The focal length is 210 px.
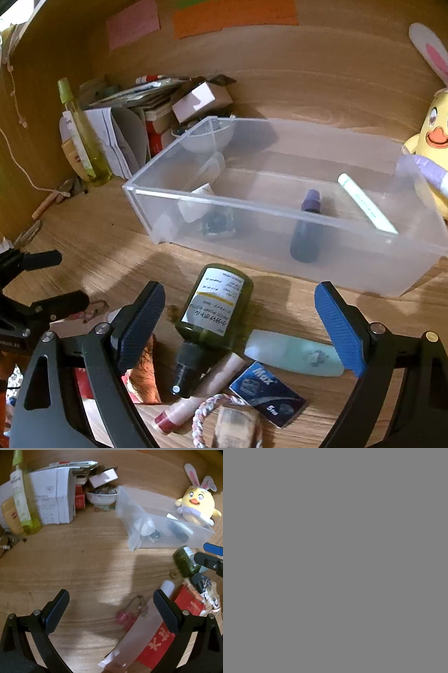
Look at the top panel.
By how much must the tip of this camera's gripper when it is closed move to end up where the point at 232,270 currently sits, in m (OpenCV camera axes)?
(-0.005, -0.008, 0.014)

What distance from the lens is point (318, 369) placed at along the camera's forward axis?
105 millimetres

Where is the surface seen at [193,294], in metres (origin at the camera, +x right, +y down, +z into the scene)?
(-0.020, 0.046, 0.134)

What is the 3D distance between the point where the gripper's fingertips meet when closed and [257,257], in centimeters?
4.9

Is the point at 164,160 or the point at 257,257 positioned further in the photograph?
the point at 164,160

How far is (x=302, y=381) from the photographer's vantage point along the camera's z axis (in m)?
0.11

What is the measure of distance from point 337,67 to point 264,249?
0.944 feet

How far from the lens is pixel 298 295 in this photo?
0.16 metres

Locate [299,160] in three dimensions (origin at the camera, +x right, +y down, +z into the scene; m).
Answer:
(0.095, -0.082, 0.252)

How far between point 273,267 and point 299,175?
14.9 centimetres

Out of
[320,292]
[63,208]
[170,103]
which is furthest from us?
[63,208]

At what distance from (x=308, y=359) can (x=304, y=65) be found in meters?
0.36

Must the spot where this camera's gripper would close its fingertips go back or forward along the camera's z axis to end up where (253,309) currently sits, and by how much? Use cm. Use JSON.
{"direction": "forward", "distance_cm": 2.9}

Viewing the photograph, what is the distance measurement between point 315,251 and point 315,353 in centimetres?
7.0

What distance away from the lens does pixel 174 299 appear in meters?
0.17

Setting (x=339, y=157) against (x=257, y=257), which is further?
(x=339, y=157)

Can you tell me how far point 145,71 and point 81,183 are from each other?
0.863 feet

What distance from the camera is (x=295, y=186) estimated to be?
25.5cm

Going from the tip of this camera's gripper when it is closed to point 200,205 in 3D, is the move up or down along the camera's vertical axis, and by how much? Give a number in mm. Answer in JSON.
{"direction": "up", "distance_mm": 52}

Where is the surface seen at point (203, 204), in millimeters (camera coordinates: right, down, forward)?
(-14, -13, 145)

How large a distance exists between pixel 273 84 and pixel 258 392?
37.8cm

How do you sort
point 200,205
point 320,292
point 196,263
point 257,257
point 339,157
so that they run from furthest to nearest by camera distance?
1. point 339,157
2. point 196,263
3. point 257,257
4. point 200,205
5. point 320,292

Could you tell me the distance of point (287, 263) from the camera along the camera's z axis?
0.526 ft

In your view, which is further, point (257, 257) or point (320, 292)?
point (257, 257)

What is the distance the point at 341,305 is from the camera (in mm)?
80

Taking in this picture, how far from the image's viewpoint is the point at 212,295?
0.423 ft

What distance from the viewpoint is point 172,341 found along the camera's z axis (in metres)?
0.15
